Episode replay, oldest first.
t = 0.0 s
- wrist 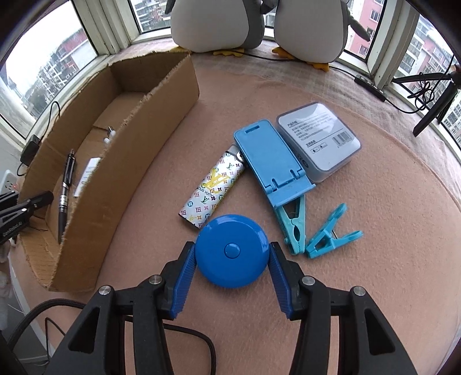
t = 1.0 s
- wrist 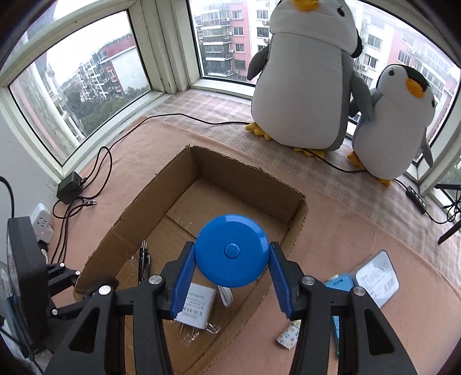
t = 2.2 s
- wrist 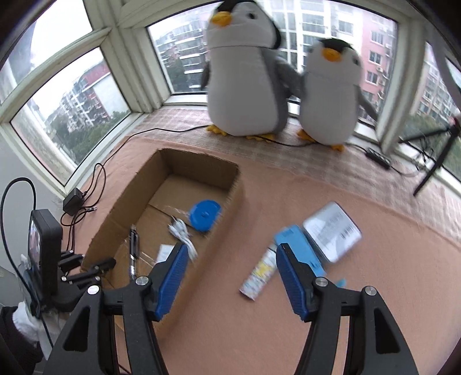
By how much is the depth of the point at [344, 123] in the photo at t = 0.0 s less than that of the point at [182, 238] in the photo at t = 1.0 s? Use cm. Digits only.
8.1
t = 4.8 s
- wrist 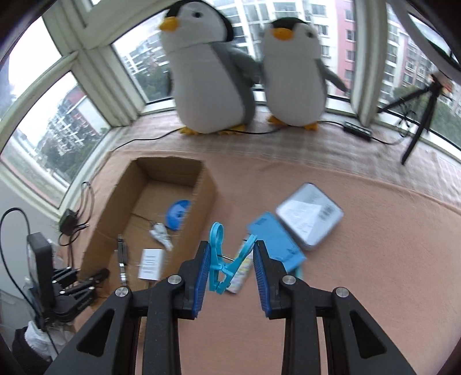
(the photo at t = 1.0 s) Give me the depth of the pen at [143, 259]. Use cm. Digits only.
19.6
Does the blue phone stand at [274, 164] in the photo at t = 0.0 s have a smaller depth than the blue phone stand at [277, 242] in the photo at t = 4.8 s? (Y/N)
Y
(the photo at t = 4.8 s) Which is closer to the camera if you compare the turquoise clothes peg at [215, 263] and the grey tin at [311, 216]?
turquoise clothes peg
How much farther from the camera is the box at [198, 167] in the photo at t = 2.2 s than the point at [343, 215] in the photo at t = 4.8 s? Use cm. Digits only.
6.7
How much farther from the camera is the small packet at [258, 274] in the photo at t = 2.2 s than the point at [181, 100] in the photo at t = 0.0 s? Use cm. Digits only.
5.4
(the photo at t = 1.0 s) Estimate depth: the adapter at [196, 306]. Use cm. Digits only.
15.8
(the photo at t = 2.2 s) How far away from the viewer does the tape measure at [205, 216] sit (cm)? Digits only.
25.4
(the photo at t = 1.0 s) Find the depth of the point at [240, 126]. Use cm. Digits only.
34.1
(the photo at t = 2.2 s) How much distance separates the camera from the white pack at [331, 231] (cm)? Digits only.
20.8
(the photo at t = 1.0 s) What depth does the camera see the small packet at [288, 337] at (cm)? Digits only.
14.7
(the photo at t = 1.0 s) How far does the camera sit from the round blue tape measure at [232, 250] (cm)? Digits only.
10.8
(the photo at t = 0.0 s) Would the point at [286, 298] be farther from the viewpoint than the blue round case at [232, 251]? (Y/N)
N
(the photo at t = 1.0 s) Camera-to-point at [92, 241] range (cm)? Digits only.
23.2
